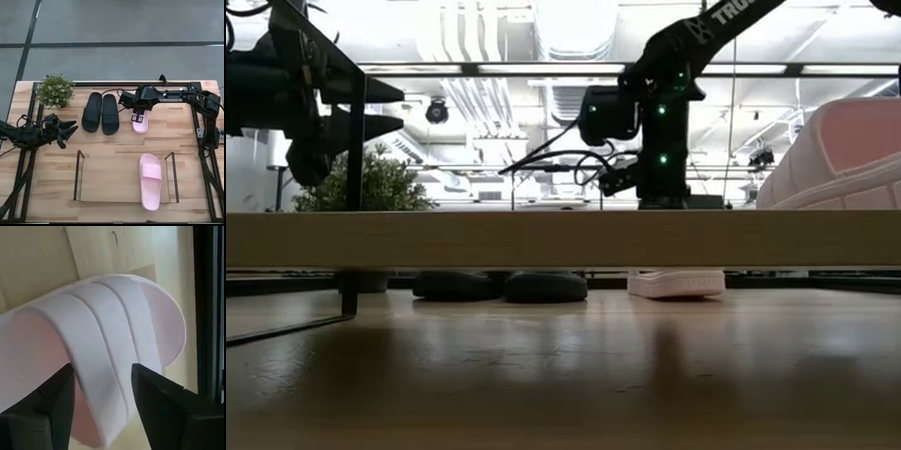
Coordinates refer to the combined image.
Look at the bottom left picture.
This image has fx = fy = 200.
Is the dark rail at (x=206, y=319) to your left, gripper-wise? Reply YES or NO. NO
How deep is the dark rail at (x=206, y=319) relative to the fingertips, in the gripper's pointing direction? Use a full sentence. To be level with the dark rail at (x=206, y=319), the gripper must still advance 11.8 centimeters.
